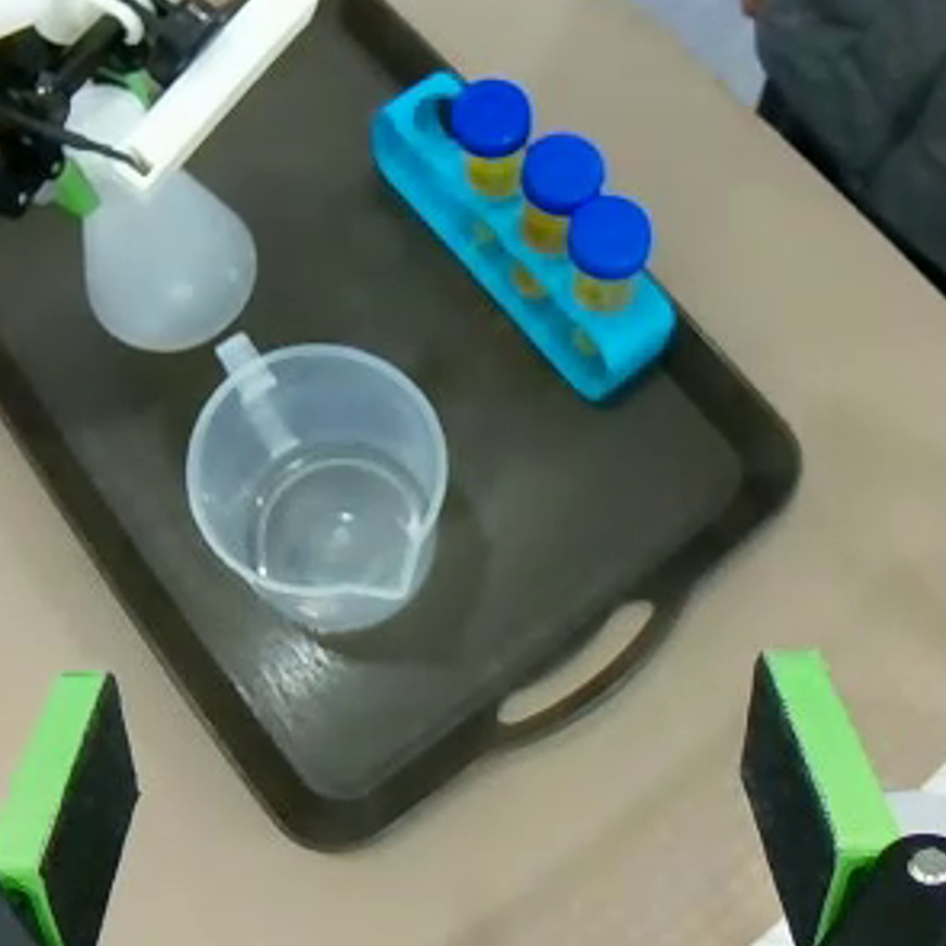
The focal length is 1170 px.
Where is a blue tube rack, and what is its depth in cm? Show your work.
Position in the image: (594, 351)
Opposite edges: (390, 104), (645, 367)
Apparent size = sqrt((645 - 390)^2 + (367 - 104)^2) = 366 px
True size ≈ 17.2 cm
Depth = focal length * true size / apparent size = 1170 * 17.2 / 366 = 55.0 cm
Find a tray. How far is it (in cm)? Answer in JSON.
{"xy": [588, 511], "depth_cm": 53.0}
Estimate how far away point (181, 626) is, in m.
0.504
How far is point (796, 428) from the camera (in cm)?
54.6
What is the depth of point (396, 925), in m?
0.463
